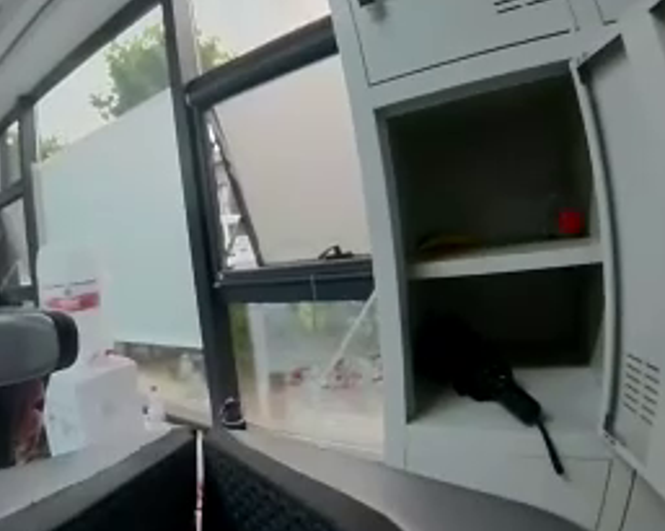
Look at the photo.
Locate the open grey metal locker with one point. [384, 249]
